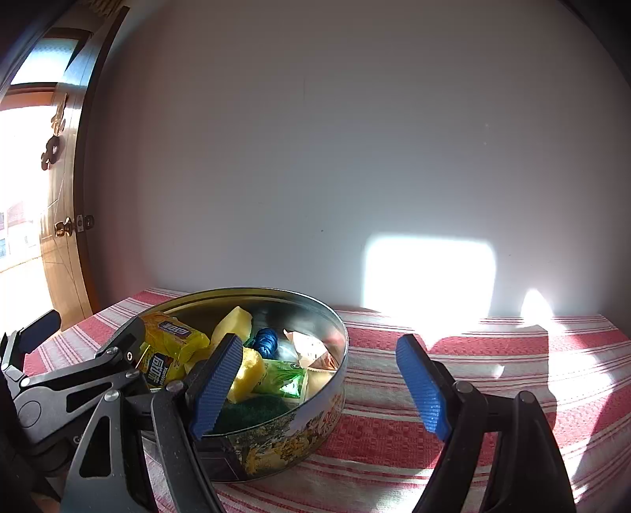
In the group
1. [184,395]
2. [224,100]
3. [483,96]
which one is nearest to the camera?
[184,395]

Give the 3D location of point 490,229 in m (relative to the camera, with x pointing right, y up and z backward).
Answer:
(0.275, 0.065, -0.316)

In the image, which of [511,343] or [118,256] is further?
[118,256]

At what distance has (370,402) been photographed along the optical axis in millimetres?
205

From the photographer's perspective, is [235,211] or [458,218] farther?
[235,211]

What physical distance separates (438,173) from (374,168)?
10.1cm

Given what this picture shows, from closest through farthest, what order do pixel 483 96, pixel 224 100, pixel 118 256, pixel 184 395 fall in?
pixel 184 395, pixel 483 96, pixel 224 100, pixel 118 256

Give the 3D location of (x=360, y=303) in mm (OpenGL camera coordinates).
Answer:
(74, -57, -414)

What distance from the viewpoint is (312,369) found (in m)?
0.223

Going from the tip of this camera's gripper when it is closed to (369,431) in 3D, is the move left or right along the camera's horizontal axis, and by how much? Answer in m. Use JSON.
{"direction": "right", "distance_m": 0.042}

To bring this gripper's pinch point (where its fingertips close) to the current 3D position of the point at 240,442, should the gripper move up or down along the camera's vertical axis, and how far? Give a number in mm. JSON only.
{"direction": "down", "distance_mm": 57}

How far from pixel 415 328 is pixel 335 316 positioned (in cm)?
16.2

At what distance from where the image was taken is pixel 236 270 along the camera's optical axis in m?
0.464

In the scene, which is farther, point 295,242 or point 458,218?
point 295,242

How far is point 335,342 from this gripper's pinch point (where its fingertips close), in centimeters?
12.4

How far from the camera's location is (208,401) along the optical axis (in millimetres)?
71

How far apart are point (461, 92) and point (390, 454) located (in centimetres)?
47.8

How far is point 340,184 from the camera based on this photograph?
1.201 feet

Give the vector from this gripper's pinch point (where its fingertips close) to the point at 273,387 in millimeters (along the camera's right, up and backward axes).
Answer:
(-39, -62, -58)

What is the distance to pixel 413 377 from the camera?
0.090 m

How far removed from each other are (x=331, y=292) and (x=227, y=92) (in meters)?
0.446

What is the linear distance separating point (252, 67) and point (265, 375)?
1.683ft

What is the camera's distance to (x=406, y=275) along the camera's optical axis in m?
0.377

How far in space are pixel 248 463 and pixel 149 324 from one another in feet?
0.522

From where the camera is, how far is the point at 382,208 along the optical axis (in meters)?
0.359

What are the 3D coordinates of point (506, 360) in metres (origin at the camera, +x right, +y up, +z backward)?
(0.241, -0.115, -0.226)

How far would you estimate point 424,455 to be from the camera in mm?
135
